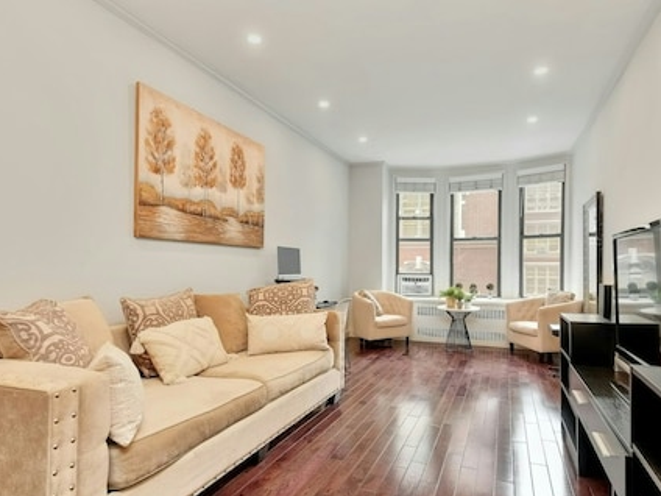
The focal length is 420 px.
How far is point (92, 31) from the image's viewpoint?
2709mm

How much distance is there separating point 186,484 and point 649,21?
3840 mm

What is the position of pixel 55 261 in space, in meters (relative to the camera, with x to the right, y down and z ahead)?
(-1.55, 0.08, 2.41)

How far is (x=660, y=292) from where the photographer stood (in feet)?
6.20

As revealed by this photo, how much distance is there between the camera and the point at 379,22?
2953mm

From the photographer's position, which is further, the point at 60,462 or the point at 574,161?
the point at 574,161

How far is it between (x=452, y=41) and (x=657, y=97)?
1.38 metres

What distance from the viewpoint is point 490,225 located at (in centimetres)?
667

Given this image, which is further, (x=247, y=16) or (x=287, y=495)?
(x=247, y=16)

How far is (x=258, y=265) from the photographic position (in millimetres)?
4264

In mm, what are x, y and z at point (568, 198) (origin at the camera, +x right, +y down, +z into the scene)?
(3315, -670, 5819)

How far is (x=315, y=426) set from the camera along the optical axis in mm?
2974

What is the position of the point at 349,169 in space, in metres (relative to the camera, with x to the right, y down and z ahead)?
(0.32, -1.25, 6.85)

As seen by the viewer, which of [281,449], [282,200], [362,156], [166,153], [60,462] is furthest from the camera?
[362,156]

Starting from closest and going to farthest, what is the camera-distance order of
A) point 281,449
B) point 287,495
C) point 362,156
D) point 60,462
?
point 60,462 → point 287,495 → point 281,449 → point 362,156

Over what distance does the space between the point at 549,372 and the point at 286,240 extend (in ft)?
10.9

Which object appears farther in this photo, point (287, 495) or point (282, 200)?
point (282, 200)

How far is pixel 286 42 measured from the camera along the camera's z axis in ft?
10.6

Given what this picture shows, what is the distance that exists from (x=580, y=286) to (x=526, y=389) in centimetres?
170

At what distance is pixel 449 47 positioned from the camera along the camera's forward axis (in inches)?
128

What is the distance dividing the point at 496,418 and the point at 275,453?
67.1 inches

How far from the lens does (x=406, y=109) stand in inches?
178

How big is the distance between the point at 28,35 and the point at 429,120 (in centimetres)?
372
